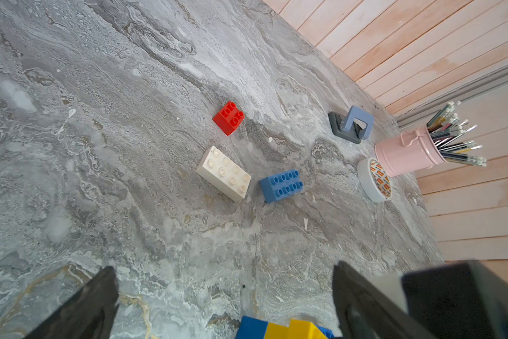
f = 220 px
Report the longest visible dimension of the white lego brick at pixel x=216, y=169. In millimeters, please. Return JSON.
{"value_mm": 65}
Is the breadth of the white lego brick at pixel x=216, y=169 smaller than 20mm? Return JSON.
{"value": false}
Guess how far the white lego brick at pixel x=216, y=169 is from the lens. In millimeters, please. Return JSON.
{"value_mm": 253}
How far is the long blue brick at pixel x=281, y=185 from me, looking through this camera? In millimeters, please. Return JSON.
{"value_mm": 303}
